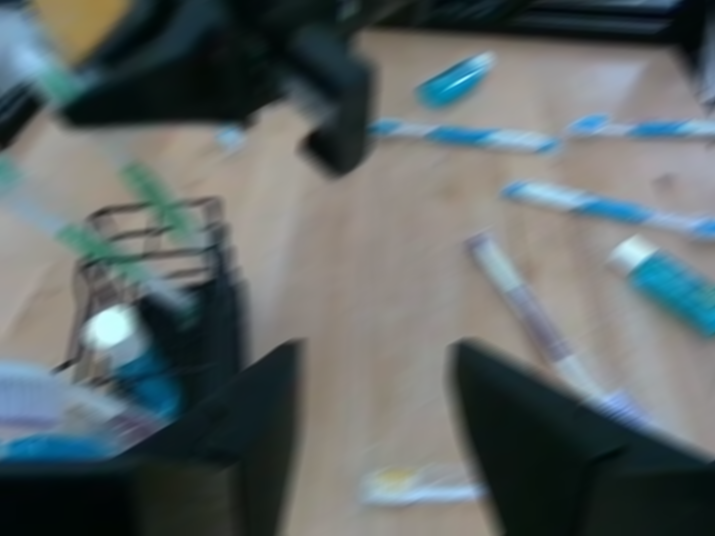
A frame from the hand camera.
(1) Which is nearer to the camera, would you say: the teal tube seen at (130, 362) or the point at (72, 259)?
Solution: Looks like the teal tube seen at (130, 362).
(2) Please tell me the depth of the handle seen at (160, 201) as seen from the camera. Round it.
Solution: Looks like 10 inches.
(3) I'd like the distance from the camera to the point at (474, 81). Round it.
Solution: Maybe 21 inches.
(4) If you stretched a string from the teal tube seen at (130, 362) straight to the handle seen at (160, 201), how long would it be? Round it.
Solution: The distance is about 4 inches.
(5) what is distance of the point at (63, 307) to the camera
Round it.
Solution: Its depth is about 14 inches.
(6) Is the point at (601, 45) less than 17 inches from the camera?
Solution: No
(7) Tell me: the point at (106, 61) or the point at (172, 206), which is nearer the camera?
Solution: The point at (106, 61) is closer.
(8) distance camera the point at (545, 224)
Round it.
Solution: The camera is 17 inches from the point at (545, 224).
